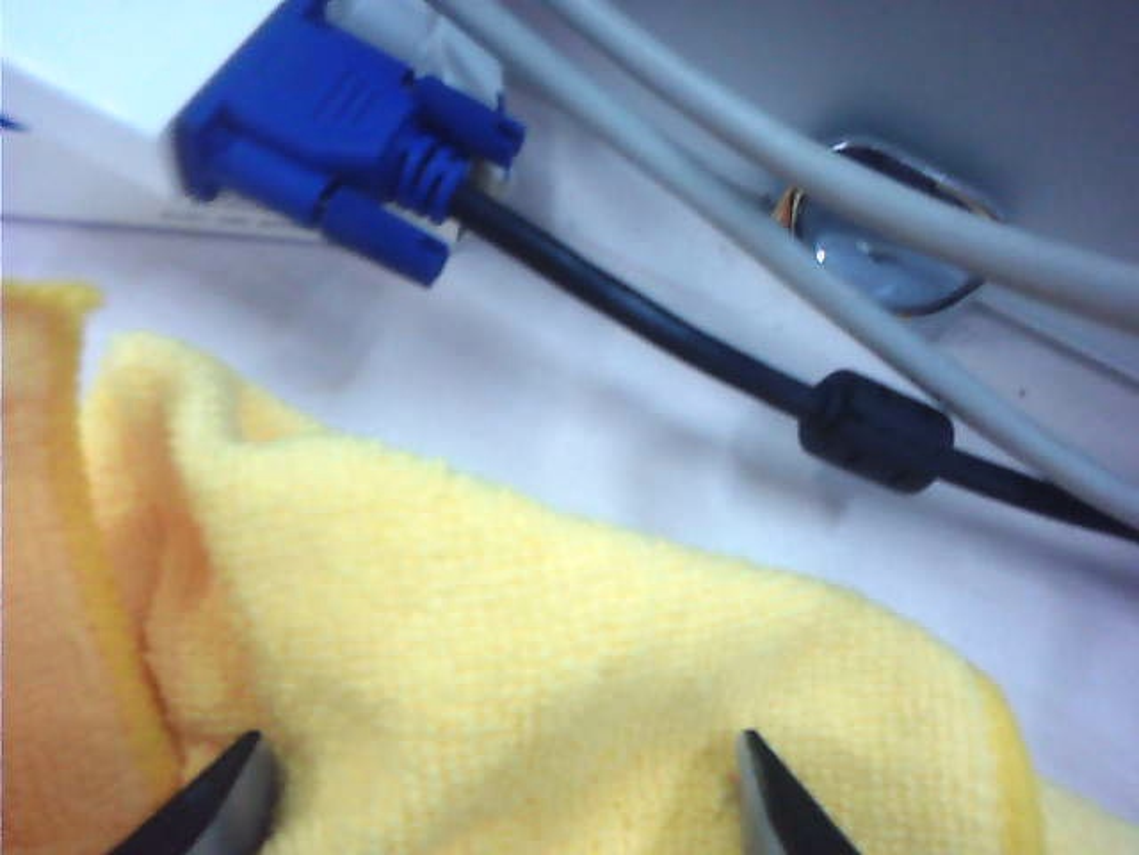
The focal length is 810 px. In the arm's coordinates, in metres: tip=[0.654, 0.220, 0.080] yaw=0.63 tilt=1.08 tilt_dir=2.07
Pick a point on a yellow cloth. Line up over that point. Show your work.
Yellow cloth: pixel (472, 668)
Where the gripper would land: (504, 740)
Offset right in the image: about -0.005 m
Offset up in the image: about 0.007 m
Image right, in the arm's axes = (cos(yaw), sin(yaw)) = (cos(0.63), sin(0.63)) = (0.808, 0.589)
Image up, in the arm's axes = (-sin(yaw), cos(yaw)) = (-0.589, 0.808)
Move = offset right * image right + offset up * image up = -0.005 * (0.808, 0.589) + 0.007 * (-0.589, 0.808) = (-0.008, 0.003) m
Goal = tip + move = (0.654, 0.220) + (-0.008, 0.003) = (0.646, 0.223) m
Length of the move = sqrt((-0.008)^2 + 0.003^2) = 0.009 m
Lined up before the move (within 0.02 m)? 0.009 < 0.02, so yes
